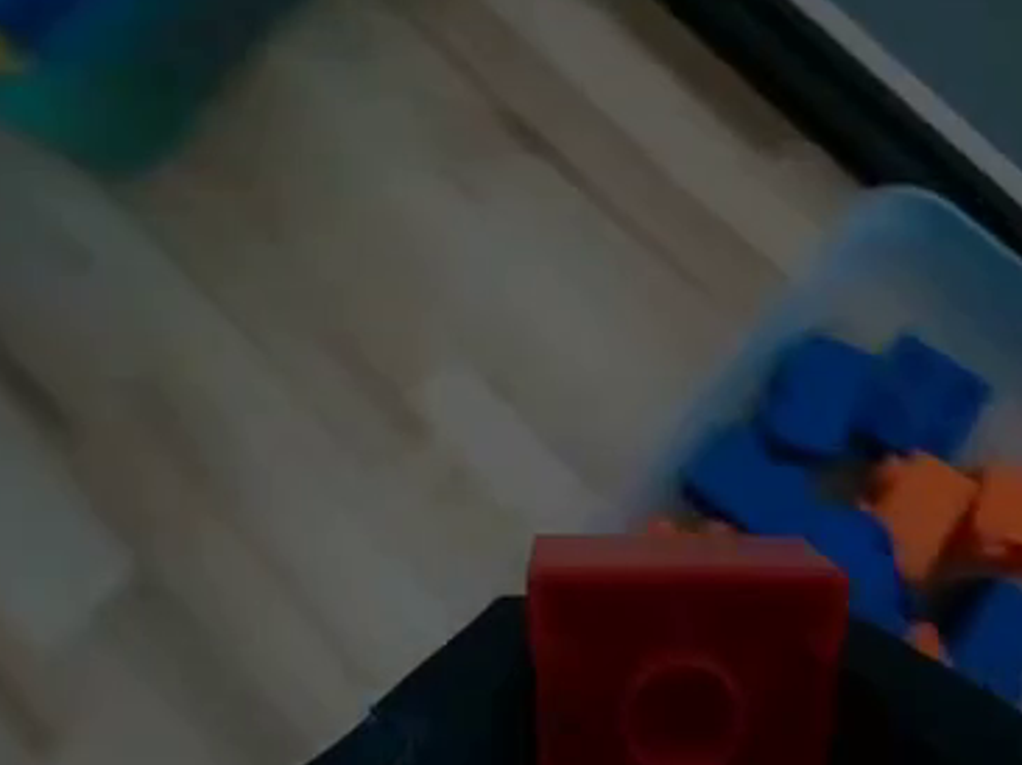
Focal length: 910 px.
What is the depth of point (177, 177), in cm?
30.2
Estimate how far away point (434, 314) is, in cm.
29.2
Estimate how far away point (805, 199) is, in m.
0.292
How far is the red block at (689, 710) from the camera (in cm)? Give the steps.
True span ~ 2.9 cm
Edge pixels: (535, 698), (833, 722)
Span in pixels = sqrt((833 - 535)**2 + (722 - 698)**2) = 299 px
Distance from the camera = focal length * true span / span in pixels = 910 * 2.9 / 299 = 8.8 cm
